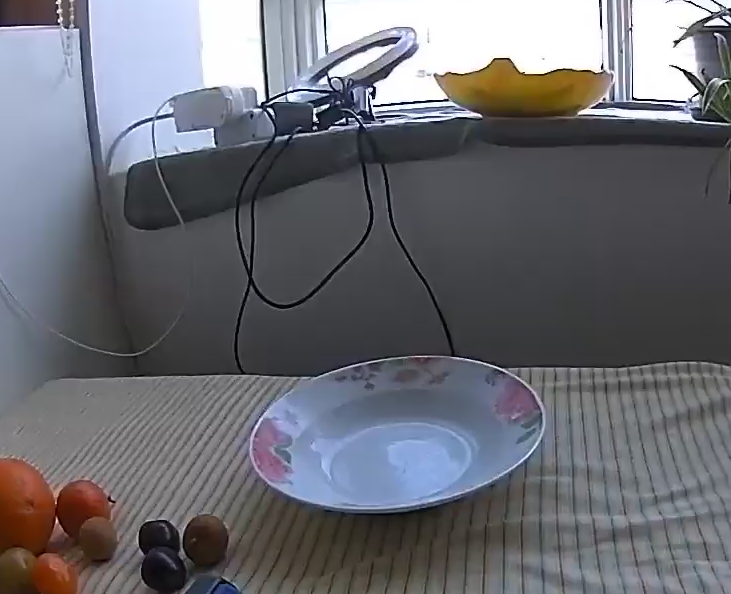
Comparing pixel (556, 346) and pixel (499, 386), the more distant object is pixel (556, 346).
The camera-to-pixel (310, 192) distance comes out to 26 in.
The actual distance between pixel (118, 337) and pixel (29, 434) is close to 11 in.
